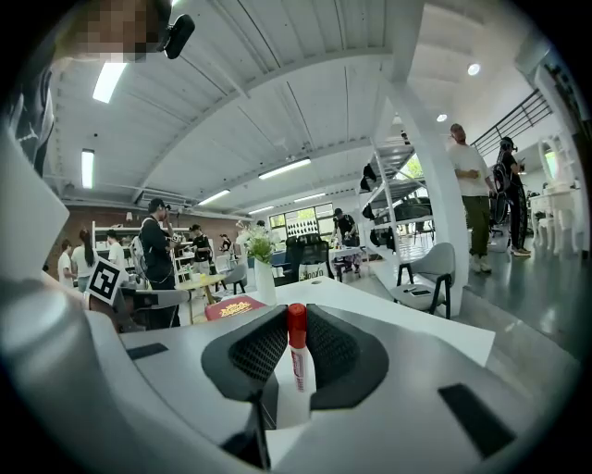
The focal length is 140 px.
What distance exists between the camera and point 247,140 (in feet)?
7.024

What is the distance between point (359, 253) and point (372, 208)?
101.7cm

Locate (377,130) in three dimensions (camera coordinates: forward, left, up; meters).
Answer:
(1.893, -1.415, 1.853)

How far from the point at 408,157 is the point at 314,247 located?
1.806 meters

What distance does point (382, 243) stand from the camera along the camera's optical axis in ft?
7.390

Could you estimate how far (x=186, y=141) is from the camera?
167.7cm

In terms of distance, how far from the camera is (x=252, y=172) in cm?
327.4

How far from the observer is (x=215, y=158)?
240.2 centimetres

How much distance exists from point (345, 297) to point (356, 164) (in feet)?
13.513

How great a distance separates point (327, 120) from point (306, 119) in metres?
0.374

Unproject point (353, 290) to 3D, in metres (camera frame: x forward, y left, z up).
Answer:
(0.553, -0.244, -0.227)

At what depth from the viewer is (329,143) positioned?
8.603 ft

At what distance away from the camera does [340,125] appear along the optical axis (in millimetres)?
2072

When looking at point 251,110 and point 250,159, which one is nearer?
point 251,110

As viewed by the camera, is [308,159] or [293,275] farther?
[308,159]

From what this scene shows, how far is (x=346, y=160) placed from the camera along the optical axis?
330.7 cm

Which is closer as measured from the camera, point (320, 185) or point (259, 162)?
point (259, 162)
